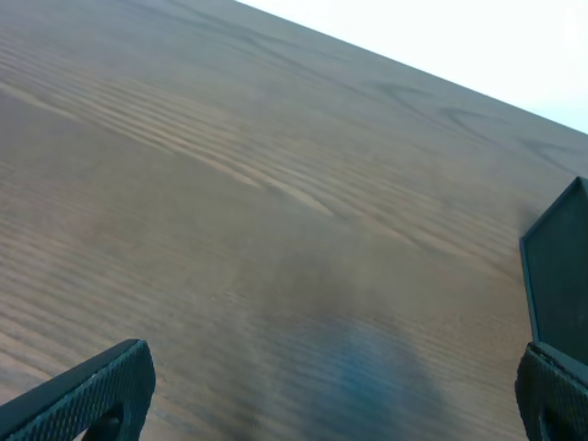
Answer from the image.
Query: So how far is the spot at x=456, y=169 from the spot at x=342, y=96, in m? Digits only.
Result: 0.156
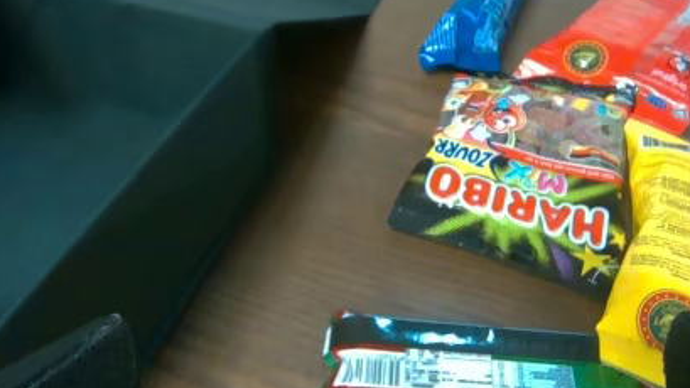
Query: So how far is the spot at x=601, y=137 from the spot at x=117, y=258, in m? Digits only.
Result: 0.257
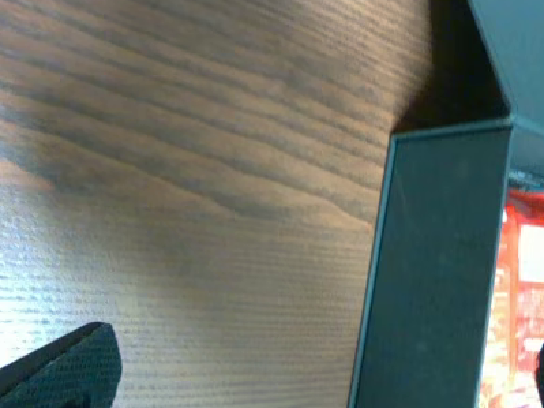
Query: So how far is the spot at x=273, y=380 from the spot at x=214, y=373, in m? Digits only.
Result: 0.032
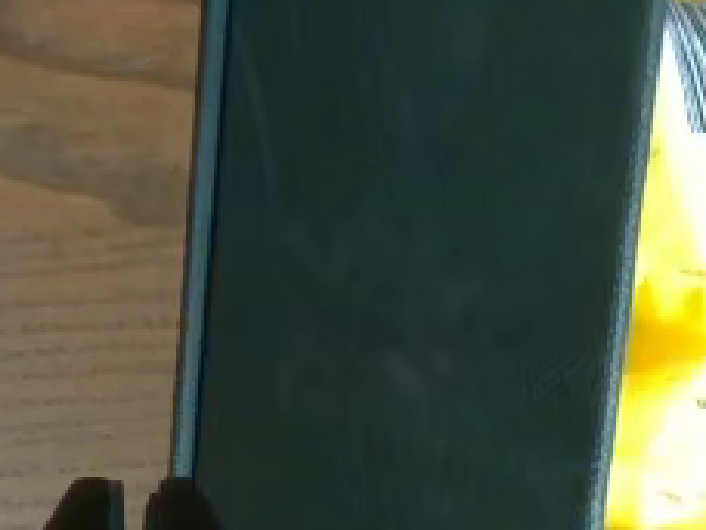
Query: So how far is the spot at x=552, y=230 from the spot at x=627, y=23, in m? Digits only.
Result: 0.023
